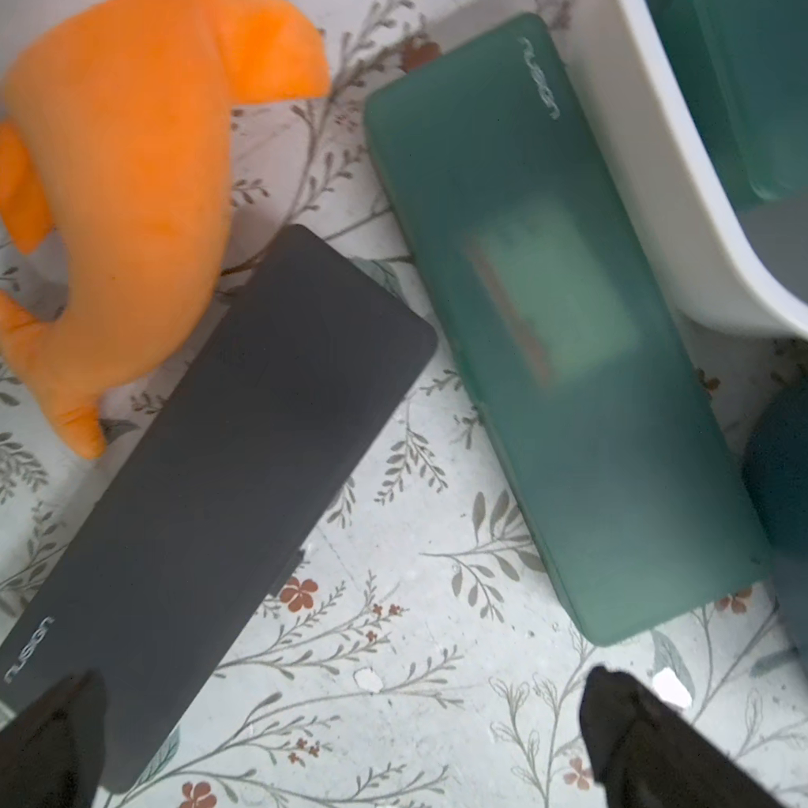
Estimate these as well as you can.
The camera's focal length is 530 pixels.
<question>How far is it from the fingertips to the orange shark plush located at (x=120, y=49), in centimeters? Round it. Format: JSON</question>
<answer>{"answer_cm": 16}</answer>
